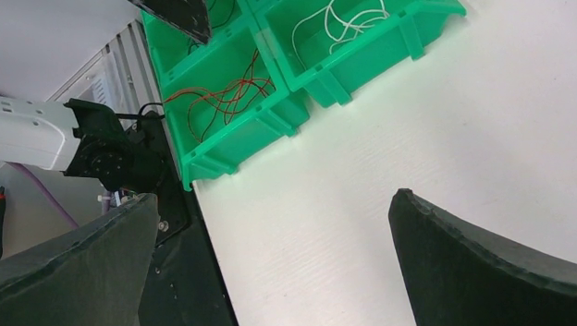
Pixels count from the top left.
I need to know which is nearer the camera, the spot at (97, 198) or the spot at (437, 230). the spot at (437, 230)
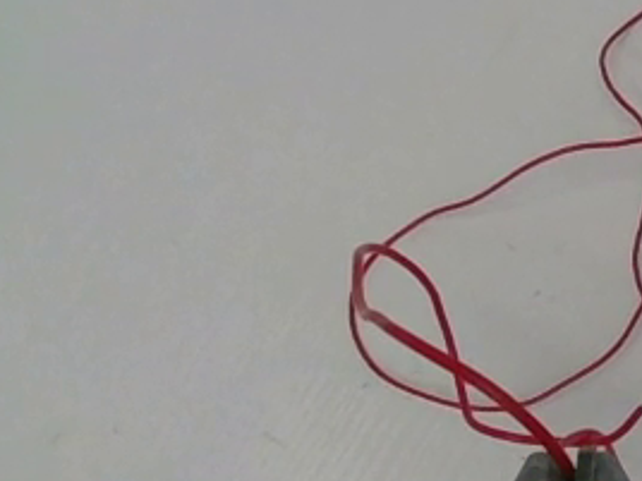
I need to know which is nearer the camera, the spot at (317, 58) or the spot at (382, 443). the spot at (382, 443)
